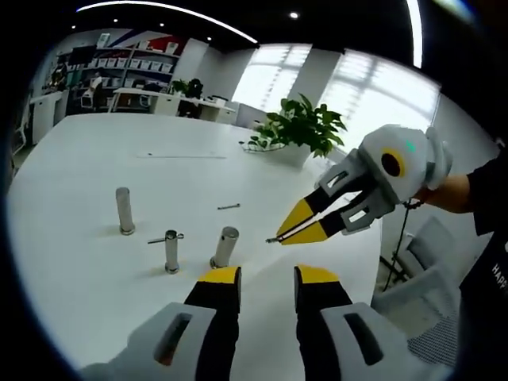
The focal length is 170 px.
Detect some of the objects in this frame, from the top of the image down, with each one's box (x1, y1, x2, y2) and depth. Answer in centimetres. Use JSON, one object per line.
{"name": "green potted plant", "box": [171, 79, 189, 96], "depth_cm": 254.4}
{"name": "white desk", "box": [109, 88, 236, 124], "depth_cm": 214.5}
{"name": "green potted plant", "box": [240, 94, 346, 167], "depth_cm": 74.3}
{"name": "white chair", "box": [139, 95, 152, 108], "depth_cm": 282.7}

